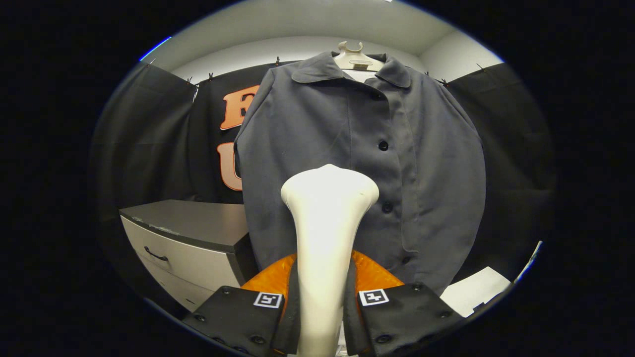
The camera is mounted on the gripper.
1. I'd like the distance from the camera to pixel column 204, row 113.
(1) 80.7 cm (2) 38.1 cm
1
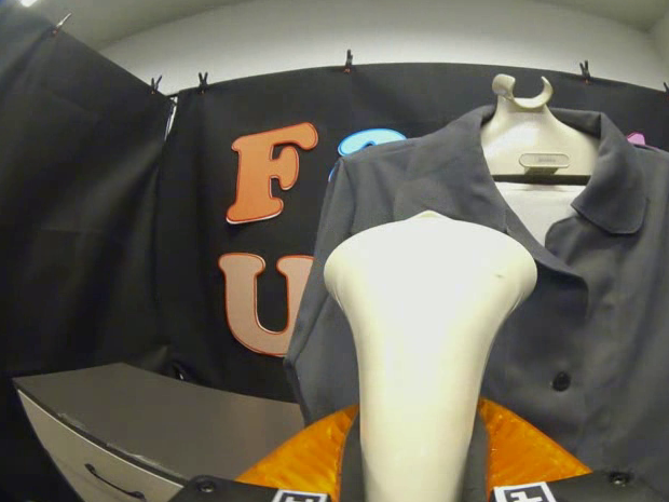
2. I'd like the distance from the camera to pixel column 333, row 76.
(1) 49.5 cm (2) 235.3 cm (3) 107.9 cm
3
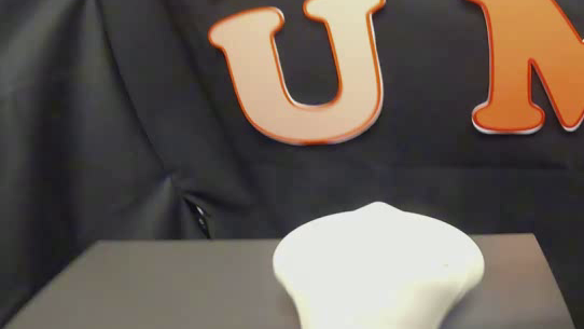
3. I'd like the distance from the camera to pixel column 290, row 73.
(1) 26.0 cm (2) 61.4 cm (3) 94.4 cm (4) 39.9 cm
2
